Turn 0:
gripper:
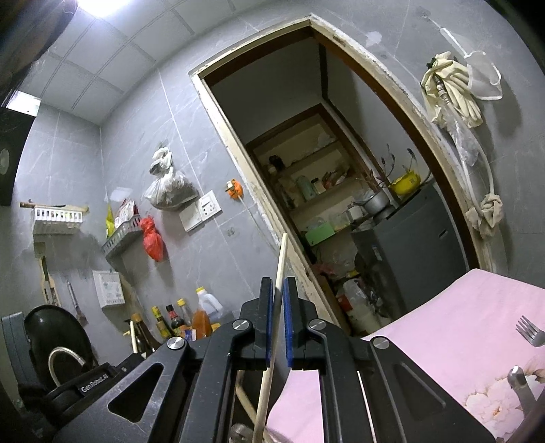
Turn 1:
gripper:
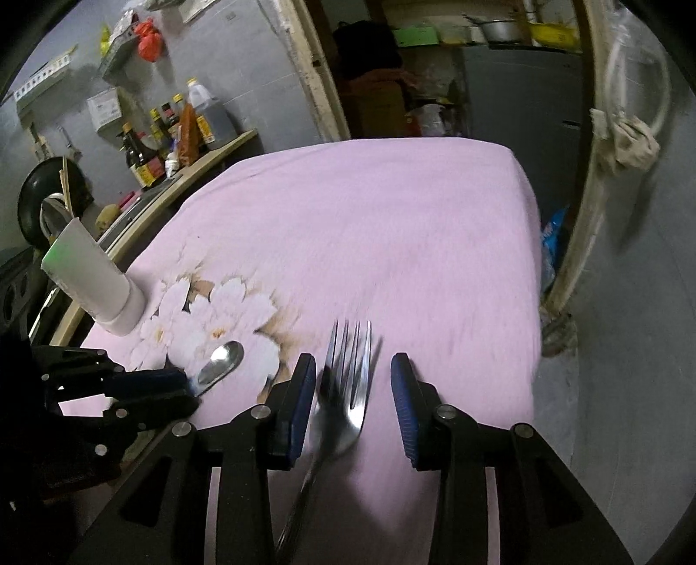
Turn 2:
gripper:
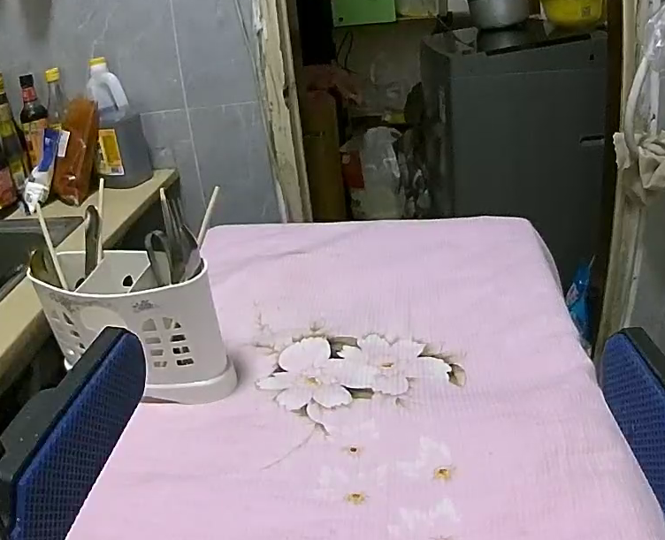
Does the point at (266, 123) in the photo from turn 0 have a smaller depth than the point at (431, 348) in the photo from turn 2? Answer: No.
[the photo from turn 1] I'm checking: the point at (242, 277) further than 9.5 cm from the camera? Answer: Yes.
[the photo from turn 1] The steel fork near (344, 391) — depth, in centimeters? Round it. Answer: 13 cm.
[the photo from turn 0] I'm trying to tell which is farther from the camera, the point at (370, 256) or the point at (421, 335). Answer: The point at (370, 256).
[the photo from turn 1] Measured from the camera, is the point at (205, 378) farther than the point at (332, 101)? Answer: No.
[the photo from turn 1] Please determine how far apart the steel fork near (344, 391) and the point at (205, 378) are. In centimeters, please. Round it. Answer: 9 cm.
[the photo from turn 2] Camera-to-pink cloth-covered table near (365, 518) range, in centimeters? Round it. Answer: 36 cm.
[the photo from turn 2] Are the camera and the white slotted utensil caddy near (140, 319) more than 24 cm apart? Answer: Yes.
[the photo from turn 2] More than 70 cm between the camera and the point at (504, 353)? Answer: No.
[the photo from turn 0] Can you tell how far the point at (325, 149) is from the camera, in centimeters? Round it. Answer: 194 cm.
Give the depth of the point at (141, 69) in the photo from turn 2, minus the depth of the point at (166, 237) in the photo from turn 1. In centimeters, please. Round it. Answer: 67 cm.
